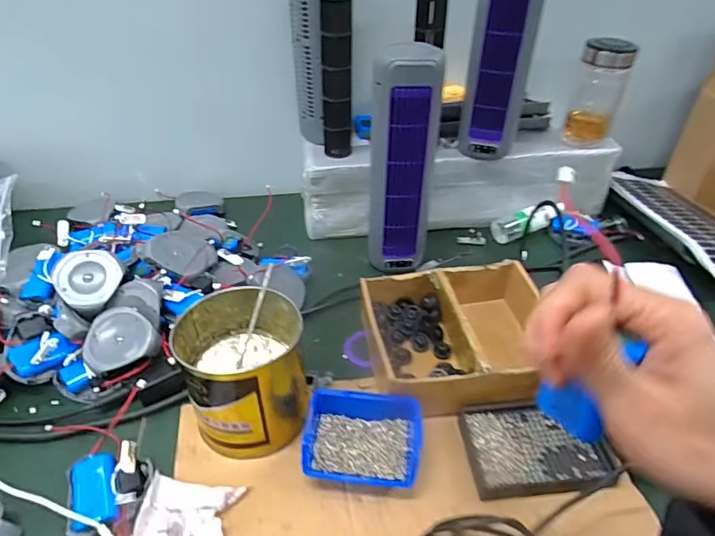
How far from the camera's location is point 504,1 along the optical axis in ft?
2.001

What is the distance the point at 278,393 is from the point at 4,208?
0.472m

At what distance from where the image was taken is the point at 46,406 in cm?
53.4

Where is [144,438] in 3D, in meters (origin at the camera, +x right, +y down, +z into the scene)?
(-0.224, 0.179, 0.512)

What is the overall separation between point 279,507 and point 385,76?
1.511 ft

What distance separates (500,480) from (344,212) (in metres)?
0.446

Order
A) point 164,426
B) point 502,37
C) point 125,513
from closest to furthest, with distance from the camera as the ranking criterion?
1. point 125,513
2. point 164,426
3. point 502,37

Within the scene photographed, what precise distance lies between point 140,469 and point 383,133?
445mm

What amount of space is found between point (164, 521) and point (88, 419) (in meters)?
0.159

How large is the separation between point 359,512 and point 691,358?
34.5 centimetres

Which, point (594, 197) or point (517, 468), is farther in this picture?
point (594, 197)

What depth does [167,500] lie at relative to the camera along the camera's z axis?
0.449m

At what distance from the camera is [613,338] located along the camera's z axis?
19.5cm

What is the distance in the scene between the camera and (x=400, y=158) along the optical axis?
60.9 cm

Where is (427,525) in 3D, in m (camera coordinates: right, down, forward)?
(0.063, 0.234, 0.443)

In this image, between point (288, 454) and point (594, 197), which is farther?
point (594, 197)

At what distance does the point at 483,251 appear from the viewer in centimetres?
77.4

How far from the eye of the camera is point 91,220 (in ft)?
2.556

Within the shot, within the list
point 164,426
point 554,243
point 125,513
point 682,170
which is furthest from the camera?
point 682,170

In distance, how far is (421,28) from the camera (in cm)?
65.9

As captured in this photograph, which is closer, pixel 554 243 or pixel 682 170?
pixel 554 243

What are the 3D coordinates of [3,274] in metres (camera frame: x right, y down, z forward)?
(-0.454, 0.008, 0.625)

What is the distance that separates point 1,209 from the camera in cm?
64.4
